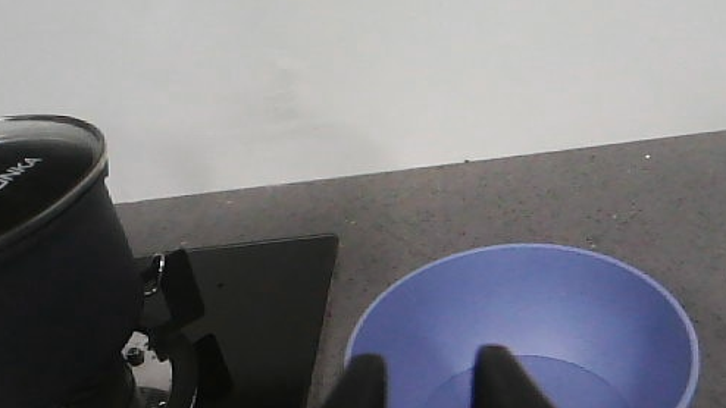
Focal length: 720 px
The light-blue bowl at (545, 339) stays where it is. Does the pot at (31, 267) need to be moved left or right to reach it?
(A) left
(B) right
B
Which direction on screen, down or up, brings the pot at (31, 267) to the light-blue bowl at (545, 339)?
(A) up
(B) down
B
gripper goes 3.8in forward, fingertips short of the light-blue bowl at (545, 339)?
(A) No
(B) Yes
B
